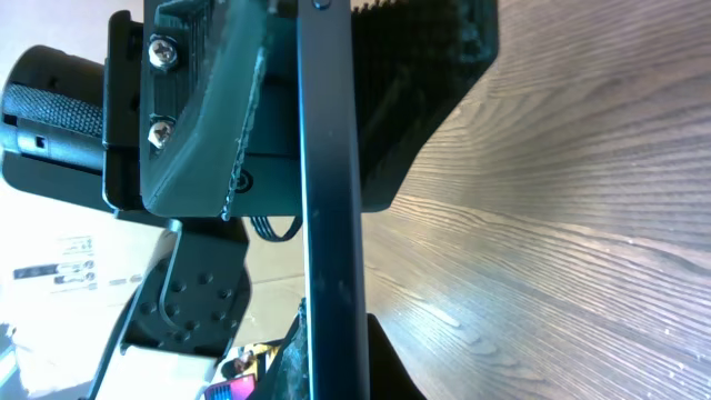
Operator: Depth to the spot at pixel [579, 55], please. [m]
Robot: 0.286 metres
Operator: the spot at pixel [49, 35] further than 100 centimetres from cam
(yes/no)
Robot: No
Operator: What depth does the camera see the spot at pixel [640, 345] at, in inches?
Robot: 10.6 inches
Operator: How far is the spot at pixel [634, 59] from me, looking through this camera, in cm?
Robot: 25.1 centimetres
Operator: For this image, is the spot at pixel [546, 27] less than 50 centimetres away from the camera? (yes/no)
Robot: Yes
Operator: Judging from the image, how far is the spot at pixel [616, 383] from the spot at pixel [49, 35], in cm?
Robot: 102.5 centimetres
